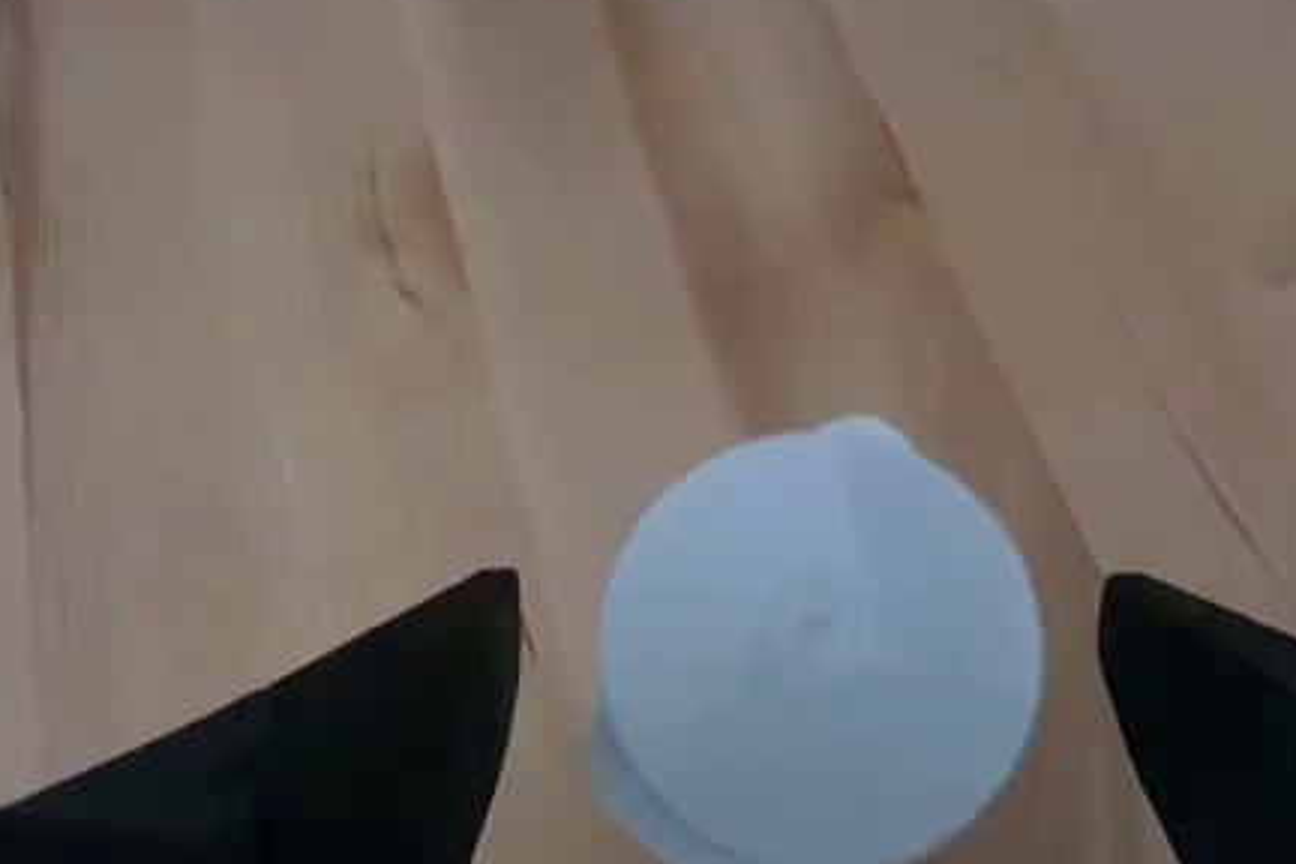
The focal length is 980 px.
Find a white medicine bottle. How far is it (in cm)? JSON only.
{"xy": [823, 670], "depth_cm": 8.2}
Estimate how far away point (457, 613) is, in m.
0.091
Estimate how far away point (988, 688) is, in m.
0.082
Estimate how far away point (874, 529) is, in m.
0.087
